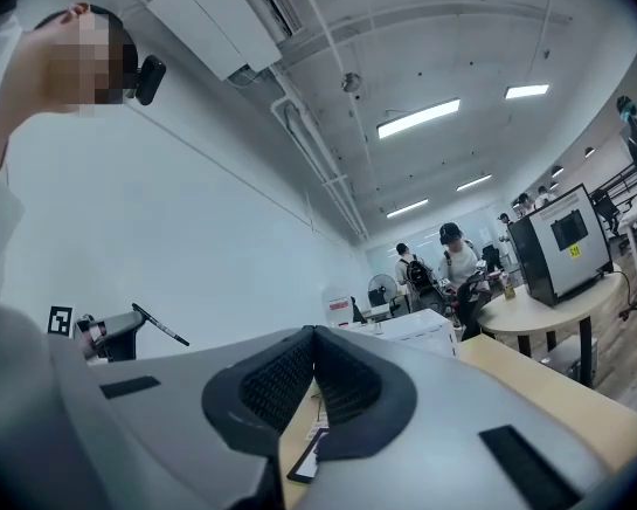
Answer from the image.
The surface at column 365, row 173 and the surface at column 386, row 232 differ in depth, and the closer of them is the surface at column 365, row 173.
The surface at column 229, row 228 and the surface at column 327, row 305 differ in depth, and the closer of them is the surface at column 229, row 228.
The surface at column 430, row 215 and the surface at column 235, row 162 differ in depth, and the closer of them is the surface at column 235, row 162.
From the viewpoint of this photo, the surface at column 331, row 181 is 2.44 m away.
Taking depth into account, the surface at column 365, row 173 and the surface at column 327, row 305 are 3.52 m apart.
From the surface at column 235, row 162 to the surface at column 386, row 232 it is 5.30 m.
